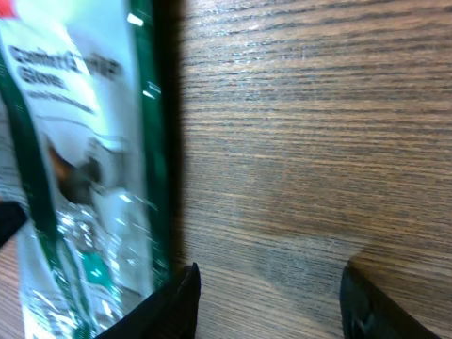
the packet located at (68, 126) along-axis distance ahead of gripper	3.9 cm
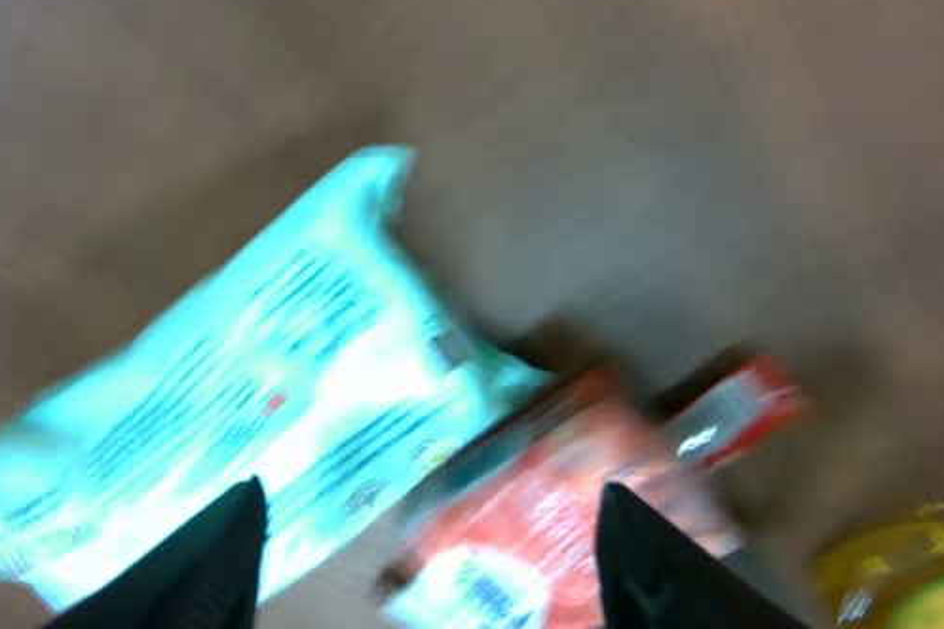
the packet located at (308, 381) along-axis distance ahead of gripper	5.2 cm
